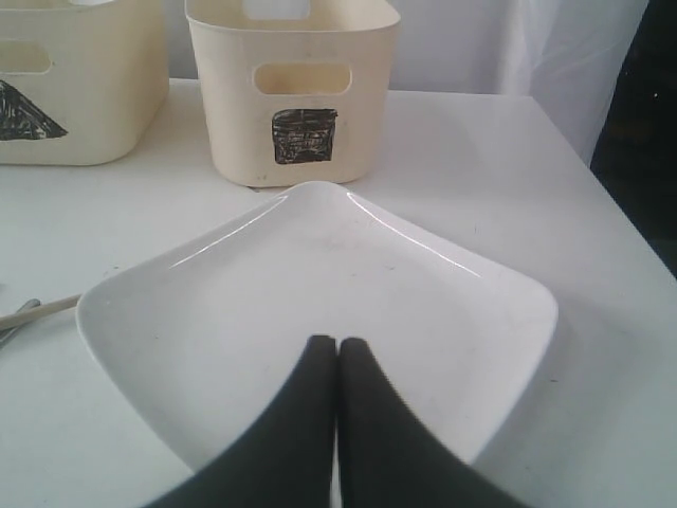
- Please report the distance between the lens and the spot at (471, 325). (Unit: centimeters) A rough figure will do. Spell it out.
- Thirty-six centimetres
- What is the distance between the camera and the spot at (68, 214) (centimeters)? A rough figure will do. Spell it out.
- Forty-six centimetres
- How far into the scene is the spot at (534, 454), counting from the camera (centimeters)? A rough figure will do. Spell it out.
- Twenty-nine centimetres
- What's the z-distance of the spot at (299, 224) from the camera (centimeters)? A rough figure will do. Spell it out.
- Forty-five centimetres
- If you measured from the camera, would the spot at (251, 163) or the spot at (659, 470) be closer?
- The spot at (659, 470)
